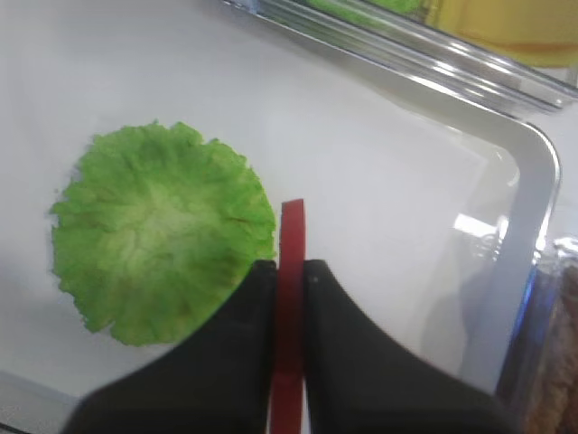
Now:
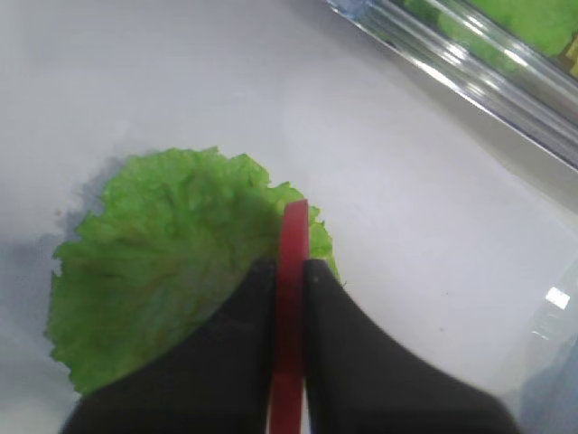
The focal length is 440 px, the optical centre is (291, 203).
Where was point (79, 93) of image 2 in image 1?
[59, 99]
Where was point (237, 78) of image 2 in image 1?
[173, 70]
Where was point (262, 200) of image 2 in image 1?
[199, 156]
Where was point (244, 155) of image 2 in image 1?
[179, 123]
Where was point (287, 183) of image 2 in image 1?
[216, 140]
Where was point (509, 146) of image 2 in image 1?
[401, 89]
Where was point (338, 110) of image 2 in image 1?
[256, 83]
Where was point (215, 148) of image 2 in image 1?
[155, 120]
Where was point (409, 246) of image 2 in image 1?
[332, 181]
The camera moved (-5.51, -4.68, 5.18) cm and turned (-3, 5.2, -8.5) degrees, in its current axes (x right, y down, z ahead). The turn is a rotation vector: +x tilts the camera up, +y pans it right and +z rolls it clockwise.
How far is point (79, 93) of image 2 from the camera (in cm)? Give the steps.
In image 1: (59, 99)
Lens distortion: small
With the camera's turn undone = (59, 99) rotated by (3, -5.2, 8.5) degrees = (22, 29)
Parallax in y = 29 - 93 = -64 px
Pixels from centre = 29 - 203 = -174 px
Depth = (focal length * move down - pixels from centre * move ahead) / parallax = (440 * (-4.68) - (-174) * 5.18) / (-64) = (-2059.2 - (-901.32)) / (-64) = -1157.88 / (-64) = 18.1 cm
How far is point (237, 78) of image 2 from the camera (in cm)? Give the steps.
In image 1: (173, 70)
Lens distortion: small
With the camera's turn undone = (173, 70) rotated by (3, -5.2, 8.5) degrees = (150, 21)
Parallax in x = 150 - 237 = -87 px
Pixels from centre = 150 - 291 = -141 px
Depth = (focal length * move right - pixels from centre * move ahead) / parallax = (440 * (-5.51) - (-141) * 5.18) / (-87) = (-2424.4 - (-730.38)) / (-87) = -1694.02 / (-87) = 19.5 cm
